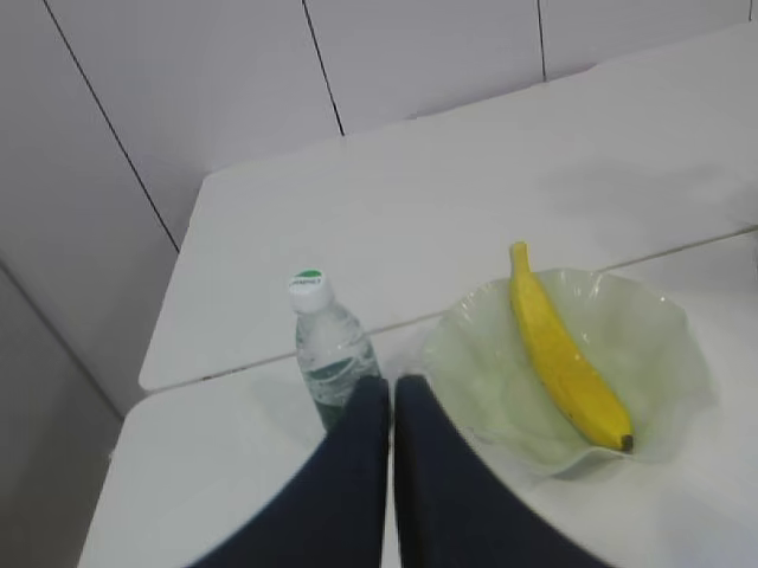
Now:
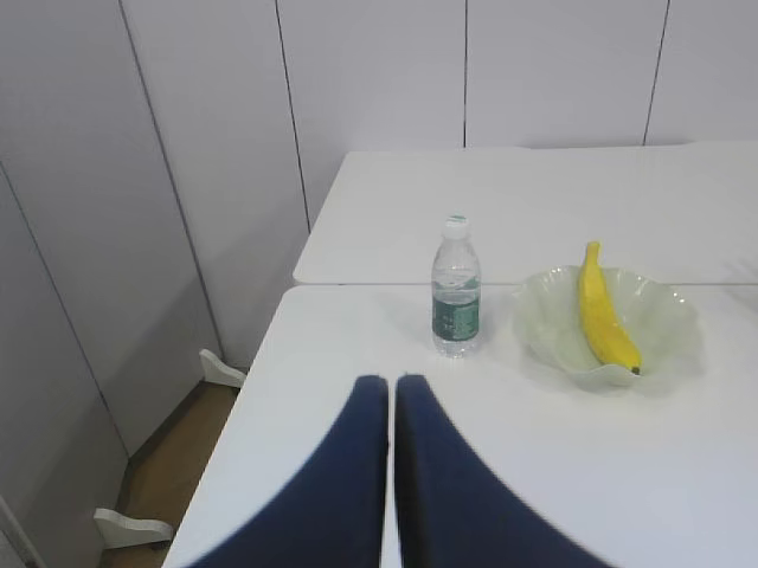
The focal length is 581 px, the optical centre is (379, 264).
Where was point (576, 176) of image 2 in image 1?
[477, 140]
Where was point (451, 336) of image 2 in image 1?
hidden
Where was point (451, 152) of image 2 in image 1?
[328, 144]
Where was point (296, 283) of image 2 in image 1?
[145, 393]
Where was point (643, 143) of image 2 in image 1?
[544, 79]
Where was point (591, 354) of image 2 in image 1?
[555, 406]
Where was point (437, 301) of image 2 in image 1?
[316, 402]
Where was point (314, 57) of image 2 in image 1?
[122, 71]
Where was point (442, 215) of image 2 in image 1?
[327, 234]
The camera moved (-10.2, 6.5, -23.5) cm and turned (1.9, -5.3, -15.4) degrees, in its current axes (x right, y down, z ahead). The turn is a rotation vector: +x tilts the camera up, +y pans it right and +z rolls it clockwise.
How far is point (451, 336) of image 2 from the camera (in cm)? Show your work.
Same point in image 1: hidden, so can't triangulate
Depth by eye ≈ 69.0 cm
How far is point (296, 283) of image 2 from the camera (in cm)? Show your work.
Same point in image 1: (145, 393)
Lens distortion: small
With the camera's turn undone = (145, 393) rotated by (-1.9, 5.3, 15.4) degrees = (176, 350)
Shift in x = 176 − 296 = -120 px
Pixels from centre = 176 − 379 = -203 px
Depth = (focal length × move right − pixels from centre × move ahead) ÷ shift = (581 × (-10.2) − (-203) × (-23.5)) ÷ (-120) = (-5926.2 − 4770.5) ÷ (-120) = -10696.7 ÷ (-120) = 89.1 cm
